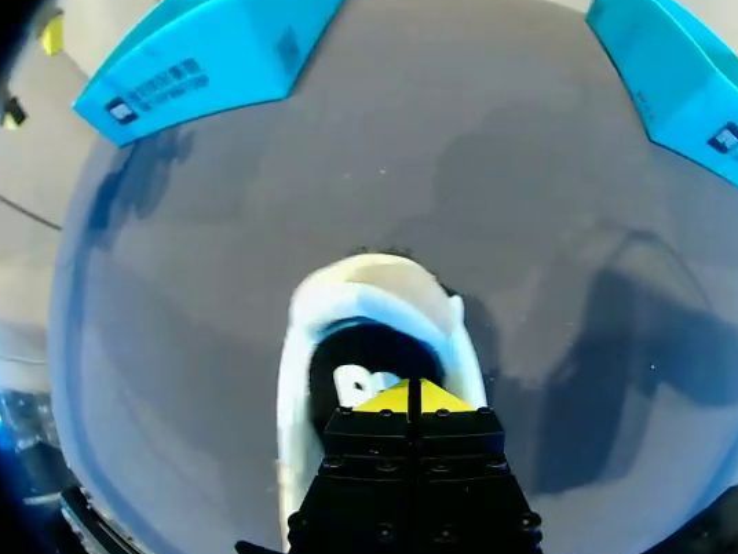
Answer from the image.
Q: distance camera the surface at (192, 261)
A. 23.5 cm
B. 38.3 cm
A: A.
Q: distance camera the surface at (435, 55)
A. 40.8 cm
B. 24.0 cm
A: B.
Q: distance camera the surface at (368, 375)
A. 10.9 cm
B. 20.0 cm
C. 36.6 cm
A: A.
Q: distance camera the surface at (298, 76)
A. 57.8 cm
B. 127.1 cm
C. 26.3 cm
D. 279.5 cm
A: C.
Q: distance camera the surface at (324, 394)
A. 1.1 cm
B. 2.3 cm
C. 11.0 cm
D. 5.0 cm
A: C.
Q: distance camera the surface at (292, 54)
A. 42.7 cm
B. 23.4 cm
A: B.
